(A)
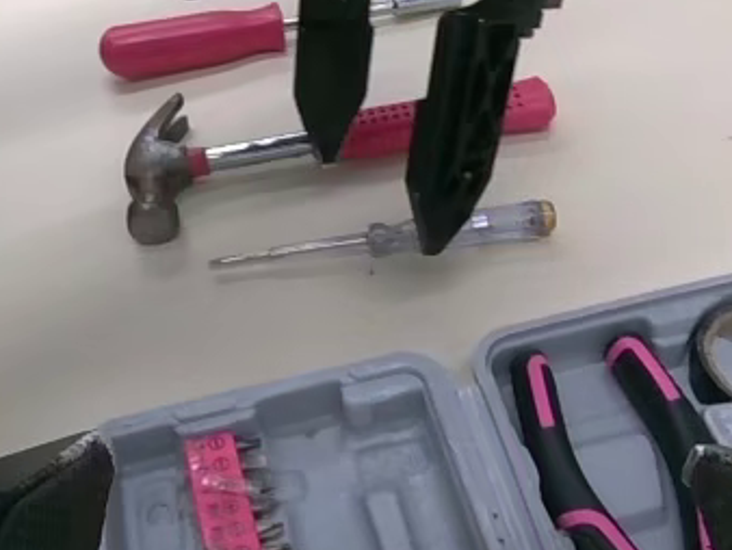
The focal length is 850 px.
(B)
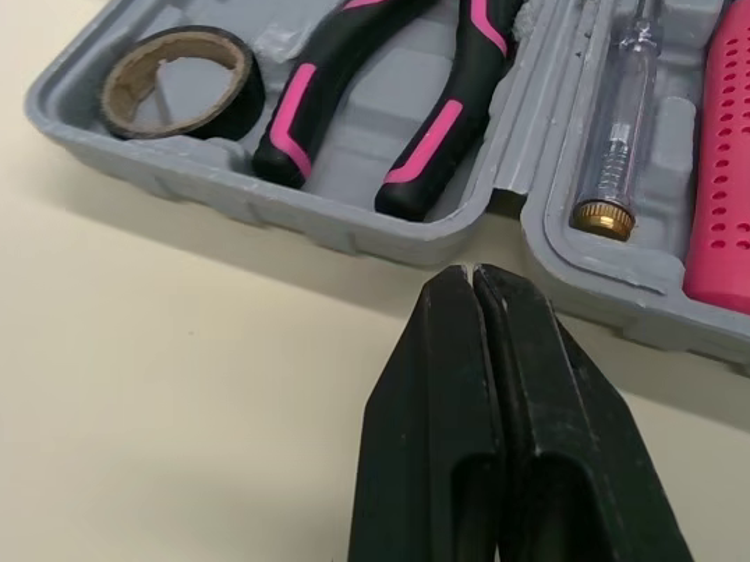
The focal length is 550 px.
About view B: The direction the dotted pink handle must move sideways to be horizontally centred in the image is left.
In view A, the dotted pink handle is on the left.
